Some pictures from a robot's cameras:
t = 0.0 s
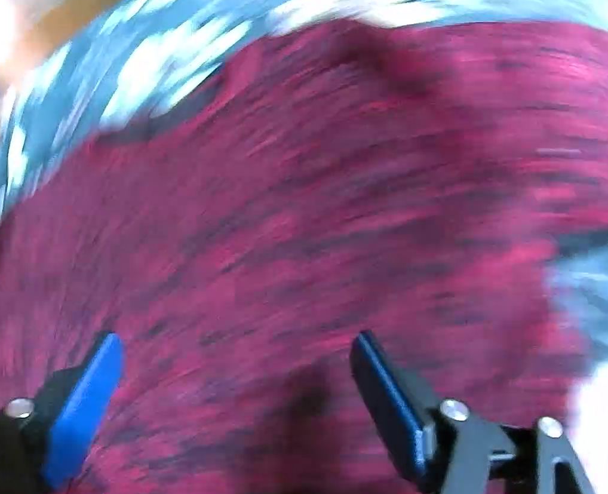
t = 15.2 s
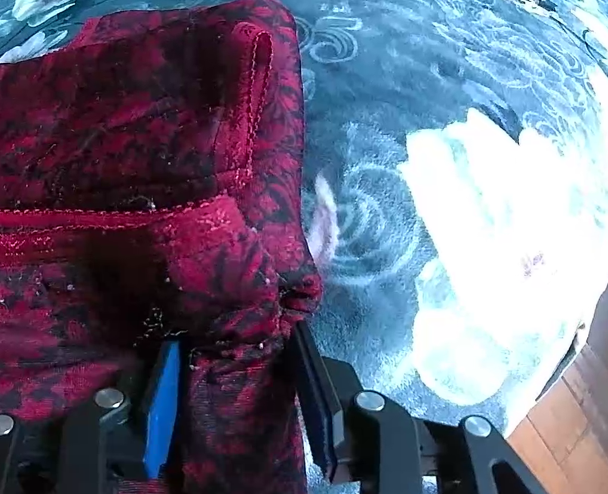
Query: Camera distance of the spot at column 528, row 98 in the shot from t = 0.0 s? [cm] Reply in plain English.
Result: Somewhere near 16.7 cm.
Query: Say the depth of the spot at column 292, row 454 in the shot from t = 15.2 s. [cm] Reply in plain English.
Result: 9.3 cm from the camera.
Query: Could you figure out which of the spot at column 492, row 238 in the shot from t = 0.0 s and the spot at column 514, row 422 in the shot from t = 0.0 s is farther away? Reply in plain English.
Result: The farther one is the spot at column 492, row 238 in the shot from t = 0.0 s.
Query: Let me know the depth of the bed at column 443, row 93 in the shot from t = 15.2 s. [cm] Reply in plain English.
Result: Close to 20.5 cm.
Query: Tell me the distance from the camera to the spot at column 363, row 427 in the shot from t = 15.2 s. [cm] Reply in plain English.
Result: Looks like 7.3 cm.
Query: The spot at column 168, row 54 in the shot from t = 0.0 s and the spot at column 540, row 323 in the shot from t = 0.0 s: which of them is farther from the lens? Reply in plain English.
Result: the spot at column 168, row 54 in the shot from t = 0.0 s
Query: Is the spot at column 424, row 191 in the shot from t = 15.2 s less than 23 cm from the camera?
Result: yes
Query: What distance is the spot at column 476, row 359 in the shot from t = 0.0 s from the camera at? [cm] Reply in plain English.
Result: That's 11.9 cm.
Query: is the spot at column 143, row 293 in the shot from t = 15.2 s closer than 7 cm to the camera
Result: no
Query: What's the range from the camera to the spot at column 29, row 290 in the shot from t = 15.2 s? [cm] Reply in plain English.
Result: Close to 10.0 cm.
